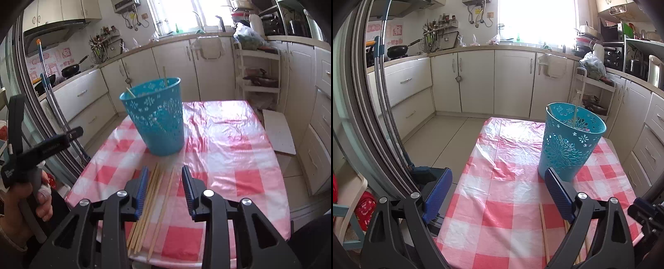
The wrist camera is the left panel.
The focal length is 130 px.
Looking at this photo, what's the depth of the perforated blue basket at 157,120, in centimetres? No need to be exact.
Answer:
Roughly 24 cm.
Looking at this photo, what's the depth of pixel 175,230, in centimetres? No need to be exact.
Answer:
Roughly 16 cm.
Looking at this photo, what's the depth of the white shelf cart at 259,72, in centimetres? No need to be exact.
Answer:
Roughly 74 cm.
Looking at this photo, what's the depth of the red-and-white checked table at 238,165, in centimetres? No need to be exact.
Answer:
Roughly 23 cm.
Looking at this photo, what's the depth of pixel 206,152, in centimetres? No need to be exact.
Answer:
Roughly 28 cm.
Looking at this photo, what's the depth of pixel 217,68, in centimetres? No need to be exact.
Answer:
Roughly 94 cm.
